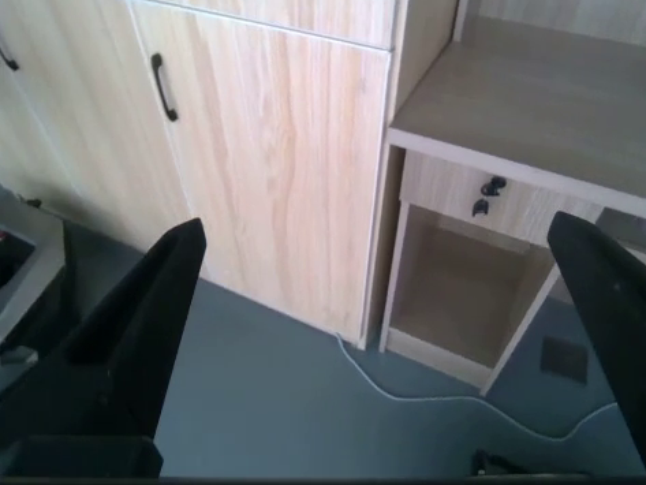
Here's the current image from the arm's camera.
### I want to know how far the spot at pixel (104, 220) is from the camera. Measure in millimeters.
1233 millimeters.

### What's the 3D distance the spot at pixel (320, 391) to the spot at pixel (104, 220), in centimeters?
73.8 centimeters.

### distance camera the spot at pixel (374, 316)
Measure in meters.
1.042 meters.

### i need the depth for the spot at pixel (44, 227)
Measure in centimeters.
110.0 centimeters.

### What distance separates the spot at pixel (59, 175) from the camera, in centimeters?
117.0 centimeters.

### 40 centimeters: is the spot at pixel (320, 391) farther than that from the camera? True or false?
True.

